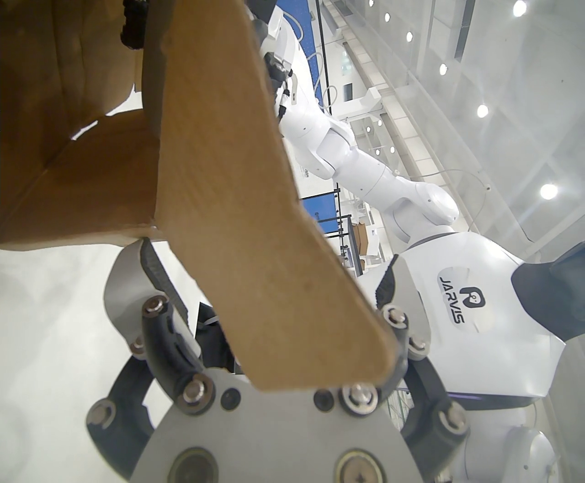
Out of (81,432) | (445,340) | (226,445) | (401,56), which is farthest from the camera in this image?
(401,56)

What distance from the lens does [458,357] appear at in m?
0.300

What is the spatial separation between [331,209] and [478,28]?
3.563 m

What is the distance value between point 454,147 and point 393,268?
5.344 metres

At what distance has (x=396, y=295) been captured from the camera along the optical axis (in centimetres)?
9.3

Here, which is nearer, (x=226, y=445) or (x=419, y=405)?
(x=226, y=445)

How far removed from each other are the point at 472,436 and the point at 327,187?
402.8cm

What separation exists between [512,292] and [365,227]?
5.853ft

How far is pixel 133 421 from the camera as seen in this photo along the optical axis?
6.3 centimetres

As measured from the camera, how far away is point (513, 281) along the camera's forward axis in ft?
1.043

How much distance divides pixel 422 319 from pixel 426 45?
6.076 meters

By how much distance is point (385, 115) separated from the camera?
201.50 inches

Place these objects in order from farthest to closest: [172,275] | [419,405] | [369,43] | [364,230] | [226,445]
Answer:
[369,43] → [364,230] → [172,275] → [419,405] → [226,445]

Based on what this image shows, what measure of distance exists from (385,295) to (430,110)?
576.9cm

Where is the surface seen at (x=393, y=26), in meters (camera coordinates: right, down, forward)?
(2.498, -4.797, 4.395)

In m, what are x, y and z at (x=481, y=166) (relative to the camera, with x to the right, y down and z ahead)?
(3.450, -1.351, 3.539)

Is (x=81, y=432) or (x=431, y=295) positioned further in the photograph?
(x=431, y=295)

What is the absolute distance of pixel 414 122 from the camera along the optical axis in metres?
4.622

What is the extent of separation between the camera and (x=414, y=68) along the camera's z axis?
4.380 metres

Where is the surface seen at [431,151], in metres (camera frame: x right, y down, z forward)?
(3.203, -1.979, 4.459)

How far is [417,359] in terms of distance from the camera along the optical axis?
0.251 feet

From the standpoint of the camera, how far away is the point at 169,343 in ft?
0.240

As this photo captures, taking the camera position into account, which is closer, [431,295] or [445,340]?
[445,340]
